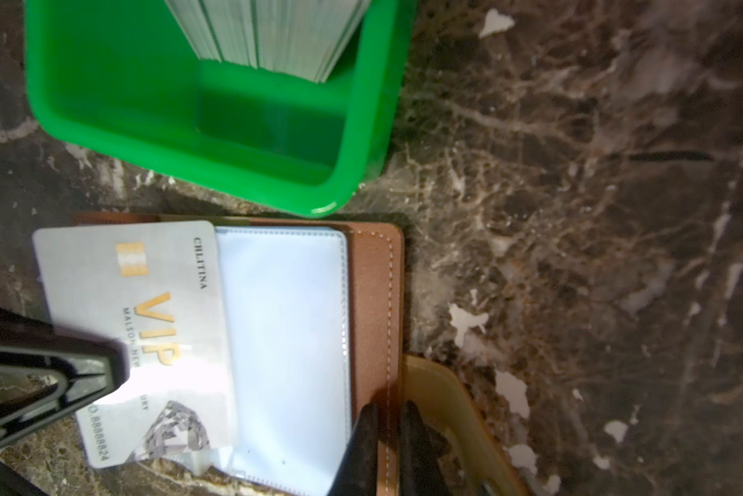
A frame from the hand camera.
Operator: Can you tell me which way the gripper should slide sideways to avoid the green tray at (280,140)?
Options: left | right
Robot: right
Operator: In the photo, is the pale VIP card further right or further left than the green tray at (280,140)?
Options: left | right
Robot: left
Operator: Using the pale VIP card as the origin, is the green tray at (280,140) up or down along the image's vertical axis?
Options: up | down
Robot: up
